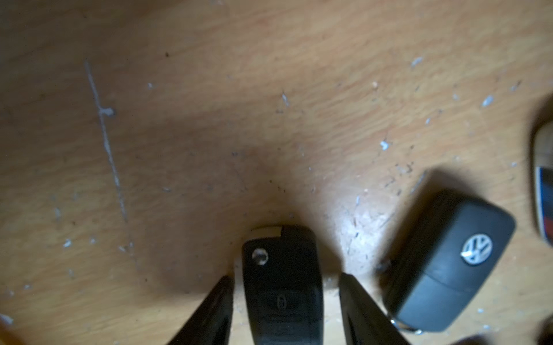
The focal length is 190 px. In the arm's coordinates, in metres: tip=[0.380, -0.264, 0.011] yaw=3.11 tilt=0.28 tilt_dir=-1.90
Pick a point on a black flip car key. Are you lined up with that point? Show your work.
Black flip car key: pixel (282, 286)
Where the gripper would land: (283, 283)
Offset right in the picture ≈ -0.001 m
Offset up in the picture ≈ 0.015 m
Picture right, in the arm's axes = (cos(yaw), sin(yaw)) = (cos(3.11), sin(3.11)) = (-1.000, 0.032)
Picture up, in the arm's axes = (-sin(yaw), cos(yaw)) = (-0.032, -1.000)
Move = offset right × picture right + offset up × picture up = -0.001 × (-1.000, 0.032) + 0.015 × (-0.032, -1.000) = (0.001, -0.015) m
New position = tip + move = (0.380, -0.264) + (0.001, -0.015) = (0.381, -0.279) m
Length of the move = √(0.001² + (-0.015)²) = 0.015 m
Lined up (within 0.02 m)? 0.015 < 0.02, so yes
